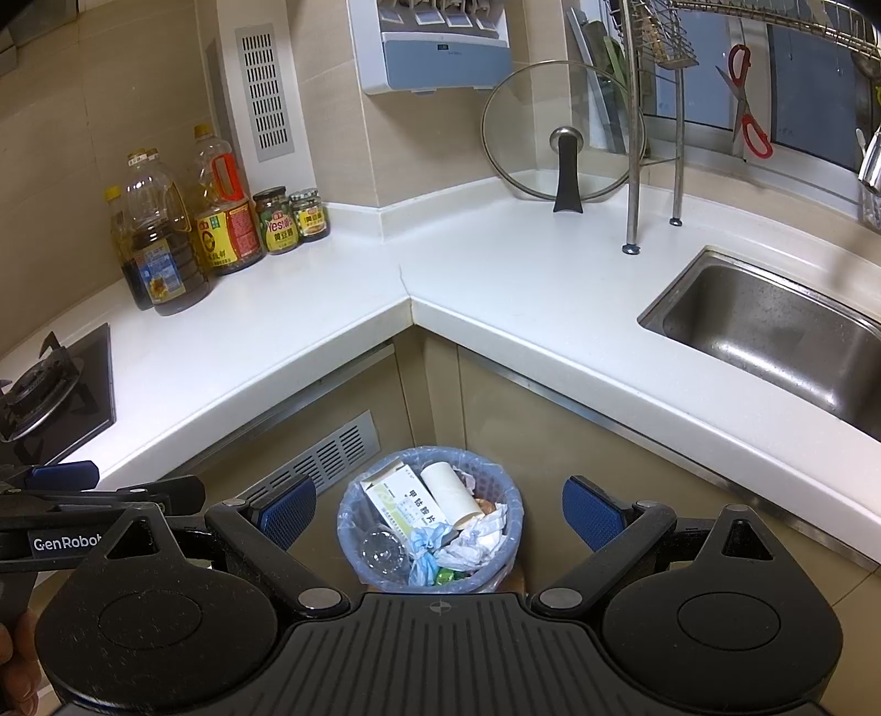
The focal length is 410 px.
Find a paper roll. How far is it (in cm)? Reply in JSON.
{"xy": [449, 491], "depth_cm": 55.2}
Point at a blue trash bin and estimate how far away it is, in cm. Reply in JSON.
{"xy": [510, 557], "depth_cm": 46.5}
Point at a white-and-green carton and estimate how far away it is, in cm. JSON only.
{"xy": [402, 504], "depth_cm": 52.8}
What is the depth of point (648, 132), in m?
0.681
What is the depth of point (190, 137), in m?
0.615
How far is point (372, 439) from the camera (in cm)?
56.6
